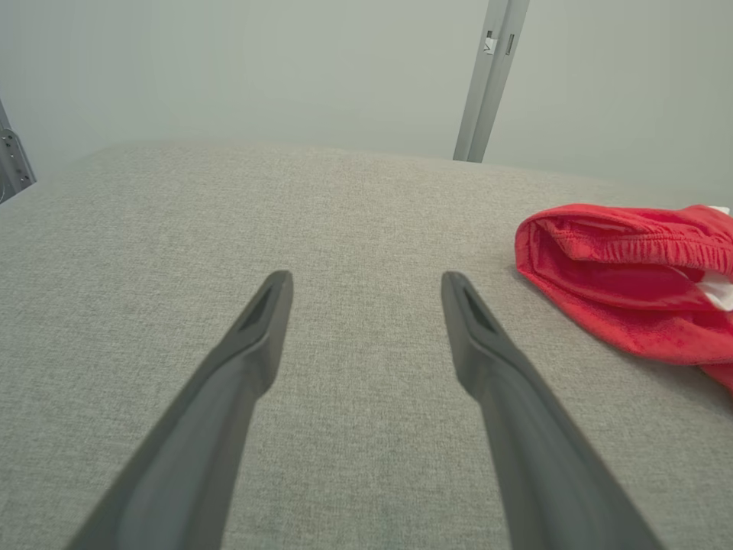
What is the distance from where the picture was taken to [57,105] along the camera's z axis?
2.362 feet

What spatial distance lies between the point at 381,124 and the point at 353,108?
0.213ft

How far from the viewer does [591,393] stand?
0.212m

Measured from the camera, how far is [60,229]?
277 millimetres

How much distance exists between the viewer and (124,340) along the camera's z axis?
20.5cm

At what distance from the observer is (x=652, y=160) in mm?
798

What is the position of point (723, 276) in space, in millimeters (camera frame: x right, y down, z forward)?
(201, 1, 208)

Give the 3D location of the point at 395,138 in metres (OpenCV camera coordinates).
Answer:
(0.061, -0.283, 0.765)

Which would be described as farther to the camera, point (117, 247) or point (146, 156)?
point (146, 156)

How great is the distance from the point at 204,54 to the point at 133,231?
56.0cm

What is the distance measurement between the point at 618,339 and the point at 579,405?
0.054 meters

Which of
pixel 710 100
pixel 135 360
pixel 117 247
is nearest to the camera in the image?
pixel 135 360

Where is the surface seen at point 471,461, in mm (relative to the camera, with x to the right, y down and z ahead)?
(50, 89, 182)

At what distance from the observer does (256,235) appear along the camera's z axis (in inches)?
11.24

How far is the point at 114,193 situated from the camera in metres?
0.325

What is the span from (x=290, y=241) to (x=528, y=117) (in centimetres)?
67.4

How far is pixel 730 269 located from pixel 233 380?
10.27 inches

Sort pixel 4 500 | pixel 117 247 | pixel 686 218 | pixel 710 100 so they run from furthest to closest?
pixel 710 100 > pixel 117 247 > pixel 686 218 > pixel 4 500

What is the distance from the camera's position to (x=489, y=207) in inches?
14.09

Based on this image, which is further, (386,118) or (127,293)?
(386,118)

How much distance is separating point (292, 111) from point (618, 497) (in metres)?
0.791

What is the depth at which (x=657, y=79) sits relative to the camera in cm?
69.8

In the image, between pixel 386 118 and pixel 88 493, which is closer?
pixel 88 493
